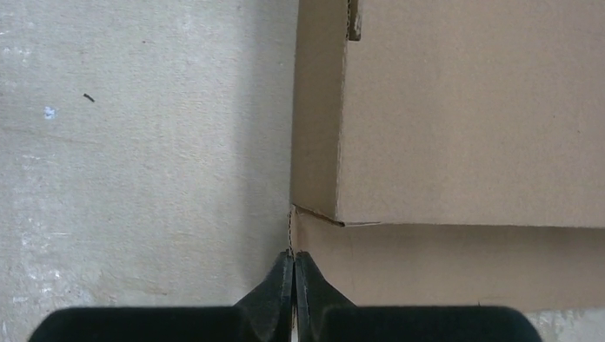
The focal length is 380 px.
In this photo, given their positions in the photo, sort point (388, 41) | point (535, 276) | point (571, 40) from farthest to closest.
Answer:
point (535, 276) > point (571, 40) > point (388, 41)

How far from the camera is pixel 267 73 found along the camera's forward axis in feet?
0.592

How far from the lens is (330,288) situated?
0.323 ft

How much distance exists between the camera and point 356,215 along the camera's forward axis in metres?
0.127

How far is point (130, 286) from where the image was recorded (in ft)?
0.541

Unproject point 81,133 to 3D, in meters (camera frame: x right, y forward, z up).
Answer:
(-0.094, 0.158, 0.016)

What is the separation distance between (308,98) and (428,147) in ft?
0.184

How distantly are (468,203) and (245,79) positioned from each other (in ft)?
0.363

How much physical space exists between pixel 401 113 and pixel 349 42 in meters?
0.030

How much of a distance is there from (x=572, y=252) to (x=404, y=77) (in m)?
0.185

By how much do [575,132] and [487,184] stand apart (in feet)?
0.157

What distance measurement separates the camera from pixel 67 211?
15.7 centimetres

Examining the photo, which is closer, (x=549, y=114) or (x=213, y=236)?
(x=549, y=114)

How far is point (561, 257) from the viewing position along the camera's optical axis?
0.230 metres

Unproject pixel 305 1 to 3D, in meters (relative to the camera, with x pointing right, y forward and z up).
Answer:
(0.001, 0.173, 0.077)

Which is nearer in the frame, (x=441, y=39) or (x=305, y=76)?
(x=441, y=39)

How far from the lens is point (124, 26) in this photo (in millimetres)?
162

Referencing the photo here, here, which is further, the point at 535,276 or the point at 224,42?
the point at 535,276

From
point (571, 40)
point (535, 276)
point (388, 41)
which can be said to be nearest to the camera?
point (388, 41)

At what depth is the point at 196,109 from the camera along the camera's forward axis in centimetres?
17.2

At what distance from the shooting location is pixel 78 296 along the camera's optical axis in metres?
0.159

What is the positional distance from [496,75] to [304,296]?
0.111m

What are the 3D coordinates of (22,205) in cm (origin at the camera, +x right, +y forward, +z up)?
(-11.5, 15.2, -1.4)
